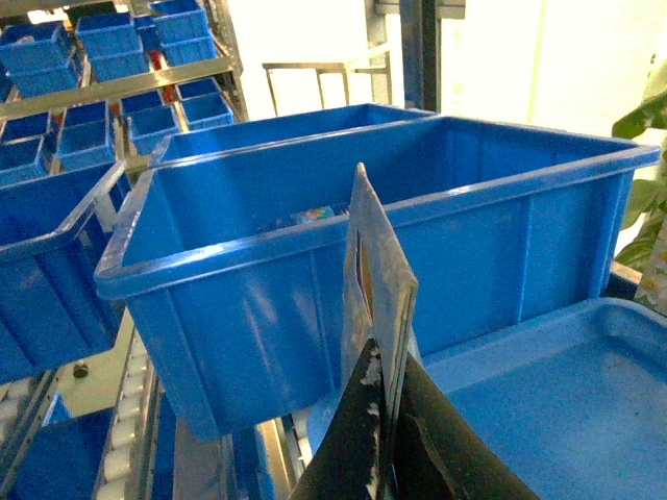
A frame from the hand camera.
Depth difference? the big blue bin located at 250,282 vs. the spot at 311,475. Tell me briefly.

About 24cm.

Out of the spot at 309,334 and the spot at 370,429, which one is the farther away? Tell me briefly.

The spot at 309,334 is the farther one.

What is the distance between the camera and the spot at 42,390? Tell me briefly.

Its depth is about 53cm.

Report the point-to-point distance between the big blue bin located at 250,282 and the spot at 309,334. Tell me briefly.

Straight line: 7cm.

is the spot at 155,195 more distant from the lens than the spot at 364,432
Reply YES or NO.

YES.

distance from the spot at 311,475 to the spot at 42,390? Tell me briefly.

Somewhere around 61cm.

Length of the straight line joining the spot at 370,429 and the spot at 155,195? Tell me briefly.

Roughly 50cm in a straight line.

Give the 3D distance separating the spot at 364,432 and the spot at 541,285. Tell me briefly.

That's roughly 38cm.

